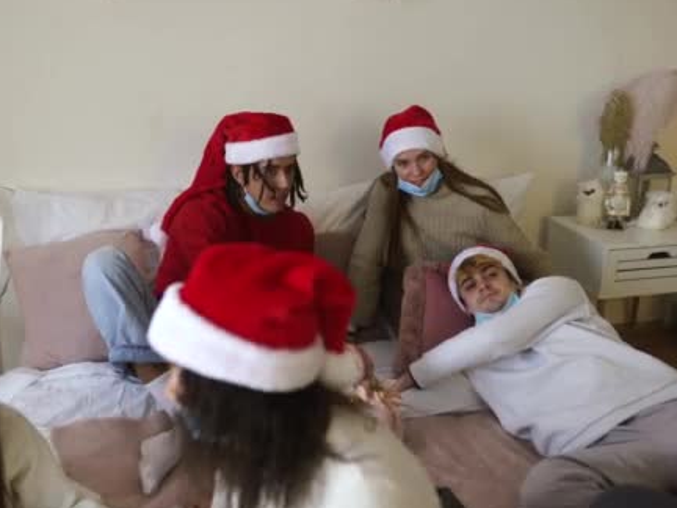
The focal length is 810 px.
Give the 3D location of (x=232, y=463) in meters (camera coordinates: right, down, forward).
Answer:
(-0.15, 0.29, 1.12)

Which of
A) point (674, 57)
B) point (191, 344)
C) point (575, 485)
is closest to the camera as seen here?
point (191, 344)

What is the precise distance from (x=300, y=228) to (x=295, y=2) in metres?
0.71

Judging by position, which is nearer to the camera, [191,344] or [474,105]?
[191,344]

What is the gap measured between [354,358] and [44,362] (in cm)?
122

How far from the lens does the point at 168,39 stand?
2346 millimetres

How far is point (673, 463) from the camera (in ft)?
5.52

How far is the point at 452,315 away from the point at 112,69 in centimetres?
120

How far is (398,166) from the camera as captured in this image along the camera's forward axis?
7.94 feet

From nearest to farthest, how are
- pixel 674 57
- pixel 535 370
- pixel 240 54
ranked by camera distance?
1. pixel 535 370
2. pixel 240 54
3. pixel 674 57

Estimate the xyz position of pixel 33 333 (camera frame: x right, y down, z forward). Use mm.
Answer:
(-832, 216, 2163)

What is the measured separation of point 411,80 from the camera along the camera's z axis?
2638 millimetres

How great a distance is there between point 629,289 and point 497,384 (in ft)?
2.89

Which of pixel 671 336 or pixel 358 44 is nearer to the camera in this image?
pixel 358 44

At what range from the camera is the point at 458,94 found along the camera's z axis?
2.71 metres

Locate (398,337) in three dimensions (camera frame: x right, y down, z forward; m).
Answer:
(0.17, 0.23, 2.22)

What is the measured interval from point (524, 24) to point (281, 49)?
84cm

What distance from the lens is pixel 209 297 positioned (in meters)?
1.06

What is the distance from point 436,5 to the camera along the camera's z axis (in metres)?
2.59

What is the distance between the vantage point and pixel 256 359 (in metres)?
1.02

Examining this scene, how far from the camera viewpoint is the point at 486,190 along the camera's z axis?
248cm

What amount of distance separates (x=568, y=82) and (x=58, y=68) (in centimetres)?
169

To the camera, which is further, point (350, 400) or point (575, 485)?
point (575, 485)
